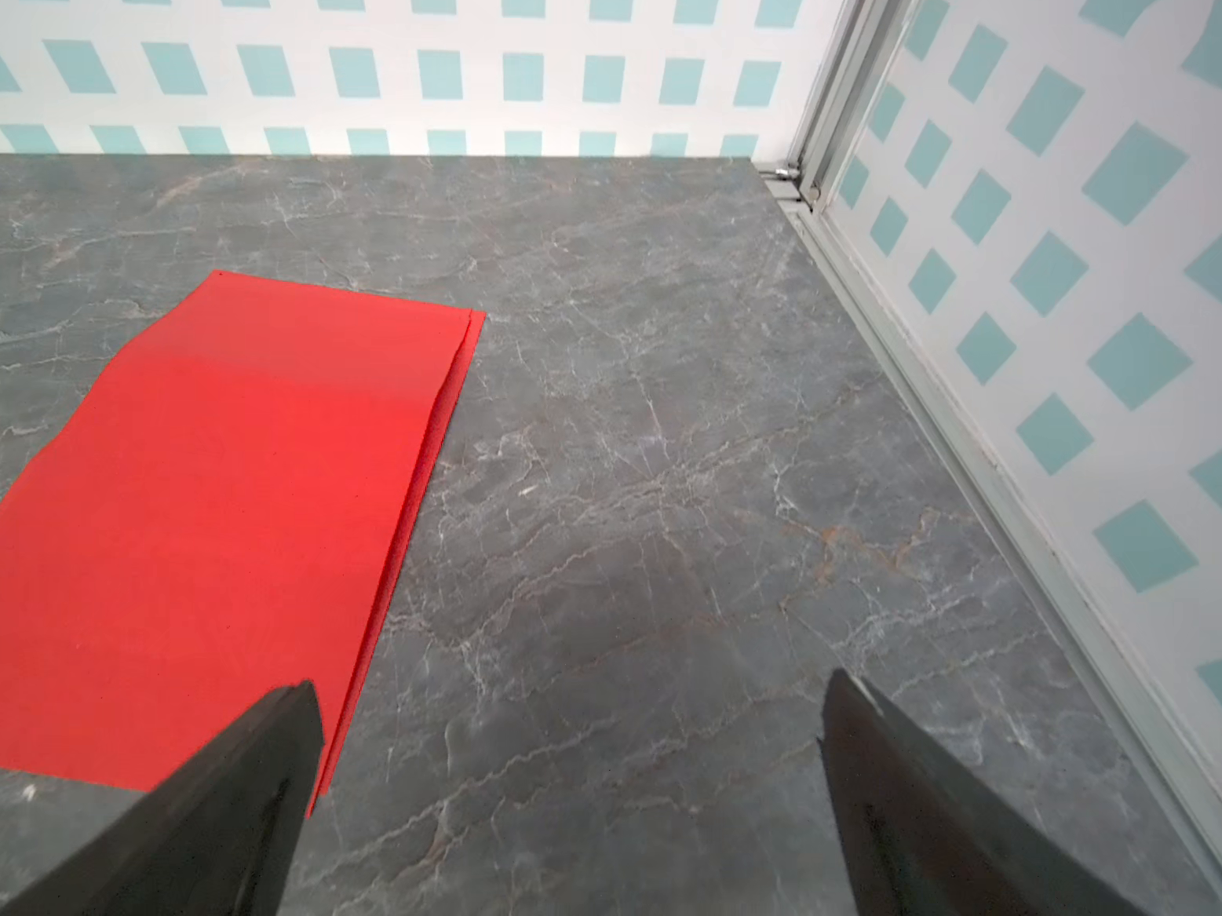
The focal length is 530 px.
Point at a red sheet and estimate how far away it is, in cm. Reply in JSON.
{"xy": [176, 574], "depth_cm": 19.7}
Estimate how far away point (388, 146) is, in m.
0.430
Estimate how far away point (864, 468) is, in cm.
24.8
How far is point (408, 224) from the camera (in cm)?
34.6
